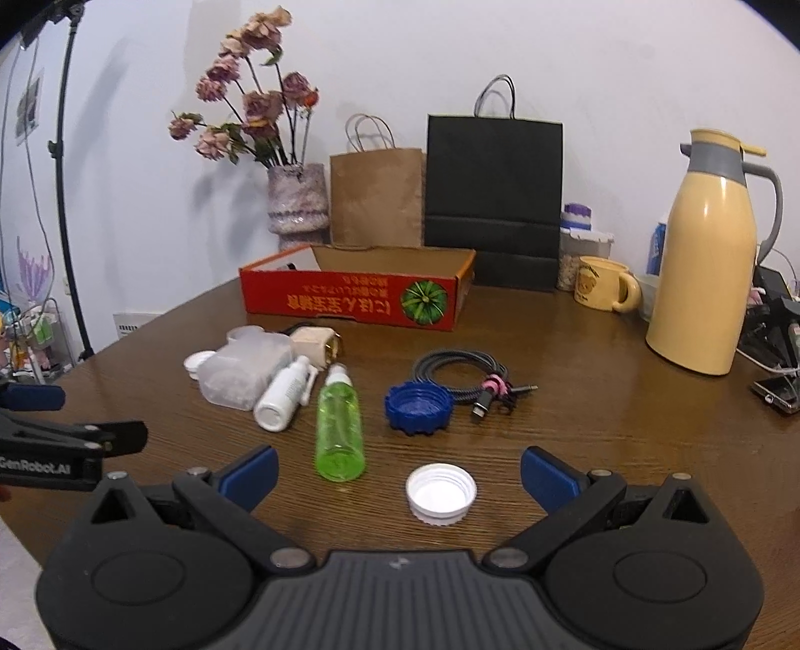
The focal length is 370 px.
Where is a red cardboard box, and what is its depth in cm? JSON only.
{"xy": [349, 299], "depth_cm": 49.5}
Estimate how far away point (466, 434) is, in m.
0.289
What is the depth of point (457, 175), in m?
0.625
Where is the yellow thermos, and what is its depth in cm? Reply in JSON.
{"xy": [705, 255], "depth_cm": 32.3}
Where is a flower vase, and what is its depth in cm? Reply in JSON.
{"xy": [297, 205], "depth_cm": 70.0}
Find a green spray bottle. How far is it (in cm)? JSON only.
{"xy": [340, 429], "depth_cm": 24.6}
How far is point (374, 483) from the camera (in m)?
0.241
